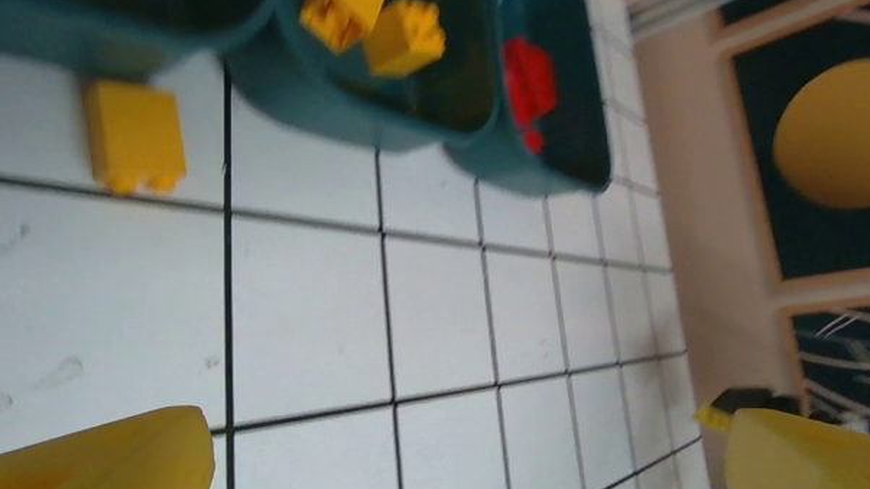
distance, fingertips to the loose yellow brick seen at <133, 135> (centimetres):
20.6
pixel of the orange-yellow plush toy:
orange-yellow plush toy not visible
